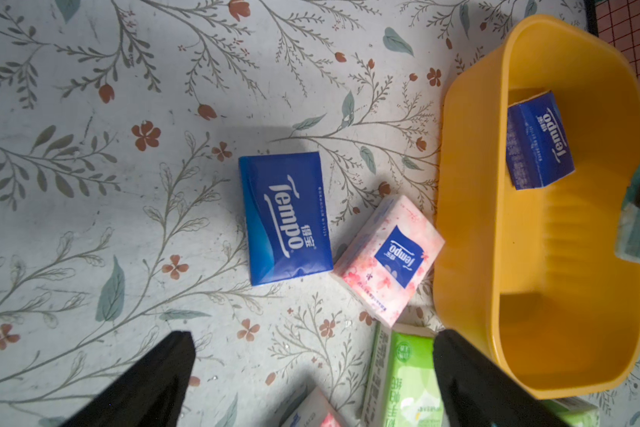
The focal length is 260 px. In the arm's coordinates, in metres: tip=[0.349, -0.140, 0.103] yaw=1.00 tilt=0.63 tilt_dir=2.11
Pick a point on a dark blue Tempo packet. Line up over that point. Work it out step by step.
Dark blue Tempo packet: at (290, 252)
Going straight down, the gripper lands at: (269, 286)
Error right in the image ~ 0.008 m
Error up in the image ~ 0.024 m
Image right, in the arm's axes = (cos(yaw), sin(yaw)) = (cos(1.00), sin(1.00)) = (0.540, 0.841)
Image up, in the arm's axes = (-sin(yaw), cos(yaw)) = (-0.841, 0.540)
Move = error right * image right + error up * image up = 0.008 * (0.540, 0.841) + 0.024 * (-0.841, 0.540) = (-0.016, 0.020) m
New position = tip + move = (0.349, -0.140) + (-0.016, 0.020) = (0.333, -0.120) m
Distance to move = sqrt((-0.016)**2 + 0.020**2) = 0.026 m
Already lined up (within 0.02 m)? 0.026 >= 0.02, so no
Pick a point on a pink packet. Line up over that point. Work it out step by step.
Pink packet: at (387, 260)
Going straight down, the gripper lands at: (269, 286)
Error right in the image ~ 0.076 m
Error up in the image ~ 0.017 m
Image right, in the arm's axes = (cos(yaw), sin(yaw)) = (cos(1.00), sin(1.00)) = (0.540, 0.841)
Image up, in the arm's axes = (-sin(yaw), cos(yaw)) = (-0.841, 0.540)
Move = error right * image right + error up * image up = 0.076 * (0.540, 0.841) + 0.017 * (-0.841, 0.540) = (0.027, 0.073) m
New position = tip + move = (0.349, -0.140) + (0.027, 0.073) = (0.376, -0.067) m
Distance to move = sqrt(0.027**2 + 0.073**2) = 0.078 m
Already lined up (within 0.02 m)? 0.078 >= 0.02, so no
